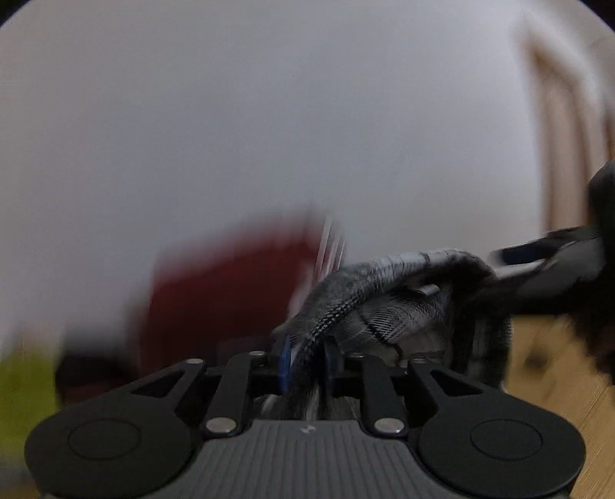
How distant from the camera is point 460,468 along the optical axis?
1.50 inches

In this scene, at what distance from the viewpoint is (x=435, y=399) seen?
0.06m

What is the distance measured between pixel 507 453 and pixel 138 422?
0.272ft

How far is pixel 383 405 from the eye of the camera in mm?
64

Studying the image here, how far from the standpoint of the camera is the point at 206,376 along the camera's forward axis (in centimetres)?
8.4

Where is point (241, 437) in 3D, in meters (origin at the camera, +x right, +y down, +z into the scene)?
(-0.015, 0.038, 0.052)

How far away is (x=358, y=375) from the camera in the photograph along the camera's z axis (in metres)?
0.09

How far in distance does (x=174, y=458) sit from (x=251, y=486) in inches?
0.67

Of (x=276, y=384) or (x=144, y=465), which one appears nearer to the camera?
(x=144, y=465)

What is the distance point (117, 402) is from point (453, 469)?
80 millimetres

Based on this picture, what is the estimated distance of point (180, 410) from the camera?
0.06 meters

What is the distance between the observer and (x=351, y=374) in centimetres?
9.0

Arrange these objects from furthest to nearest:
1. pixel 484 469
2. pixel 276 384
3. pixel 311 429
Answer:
pixel 276 384 > pixel 311 429 > pixel 484 469

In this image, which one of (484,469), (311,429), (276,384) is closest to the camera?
(484,469)

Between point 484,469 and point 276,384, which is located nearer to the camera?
point 484,469

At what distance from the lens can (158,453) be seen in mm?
42

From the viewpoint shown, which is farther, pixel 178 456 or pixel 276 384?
pixel 276 384

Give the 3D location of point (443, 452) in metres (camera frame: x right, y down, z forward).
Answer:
(0.027, 0.040, 0.044)

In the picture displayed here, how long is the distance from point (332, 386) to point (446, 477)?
56 millimetres

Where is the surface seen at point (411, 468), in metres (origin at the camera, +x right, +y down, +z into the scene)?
(0.020, 0.040, 0.042)

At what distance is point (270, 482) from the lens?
0.129 ft

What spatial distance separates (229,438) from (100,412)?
1.39 inches
